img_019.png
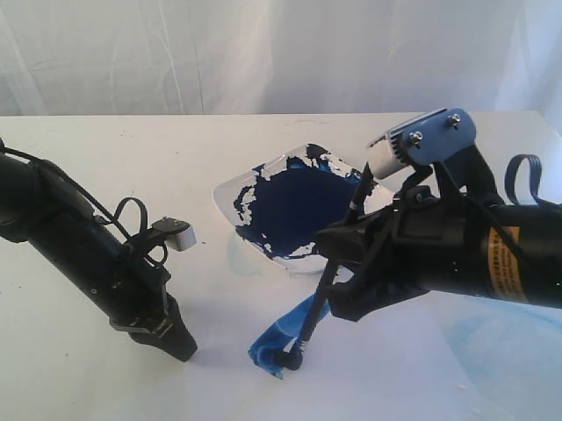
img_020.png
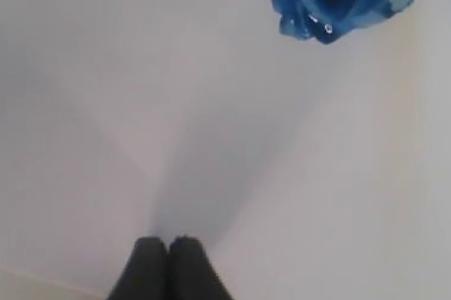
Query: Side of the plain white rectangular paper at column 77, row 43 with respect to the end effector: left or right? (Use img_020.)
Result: left
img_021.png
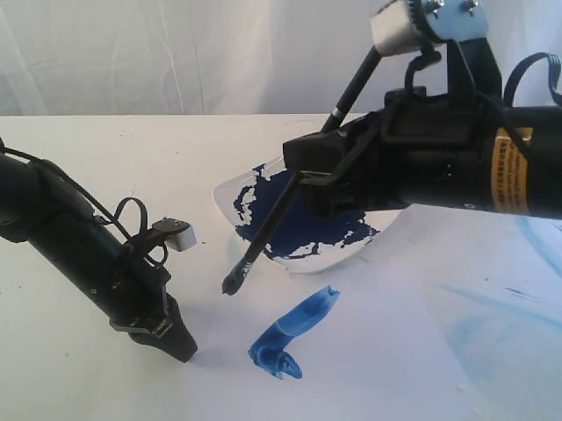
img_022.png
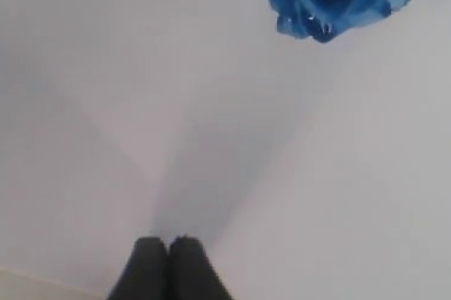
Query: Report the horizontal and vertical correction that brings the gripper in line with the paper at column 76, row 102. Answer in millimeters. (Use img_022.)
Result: 18 to the left, 34 up
